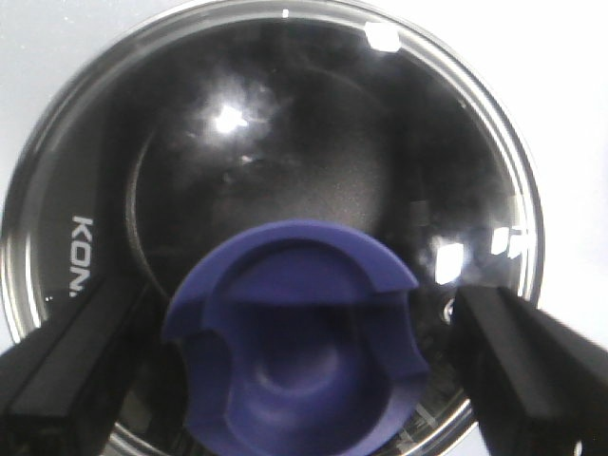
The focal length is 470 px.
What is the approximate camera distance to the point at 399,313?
10.2cm

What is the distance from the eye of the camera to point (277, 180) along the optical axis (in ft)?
0.728

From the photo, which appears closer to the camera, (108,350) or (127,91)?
(108,350)

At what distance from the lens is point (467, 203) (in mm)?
194

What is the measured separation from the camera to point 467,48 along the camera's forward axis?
225 millimetres

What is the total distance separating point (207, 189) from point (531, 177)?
0.137 meters

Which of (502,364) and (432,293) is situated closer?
(502,364)

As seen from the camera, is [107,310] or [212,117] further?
[212,117]

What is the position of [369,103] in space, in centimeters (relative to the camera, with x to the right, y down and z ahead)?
(2.9, -4.8, 21.2)

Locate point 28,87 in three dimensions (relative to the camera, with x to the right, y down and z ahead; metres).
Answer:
(-0.121, -0.053, 0.206)

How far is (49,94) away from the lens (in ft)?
0.682

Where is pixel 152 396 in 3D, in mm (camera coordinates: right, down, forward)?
(-50, 61, 154)

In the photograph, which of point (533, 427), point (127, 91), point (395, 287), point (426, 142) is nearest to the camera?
point (533, 427)

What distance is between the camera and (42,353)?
87 millimetres

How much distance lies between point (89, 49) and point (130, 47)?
3.76 inches

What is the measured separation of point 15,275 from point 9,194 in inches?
0.91

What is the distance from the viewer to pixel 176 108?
0.204 meters

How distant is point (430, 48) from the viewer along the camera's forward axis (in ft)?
0.454

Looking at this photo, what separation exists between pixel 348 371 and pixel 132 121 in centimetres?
12.3

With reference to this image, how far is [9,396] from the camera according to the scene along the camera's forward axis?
7.6cm

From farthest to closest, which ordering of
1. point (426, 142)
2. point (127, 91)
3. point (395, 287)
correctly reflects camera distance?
point (426, 142) > point (127, 91) > point (395, 287)

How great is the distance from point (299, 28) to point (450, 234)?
0.117 metres

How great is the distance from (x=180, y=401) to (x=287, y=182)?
10.6 cm
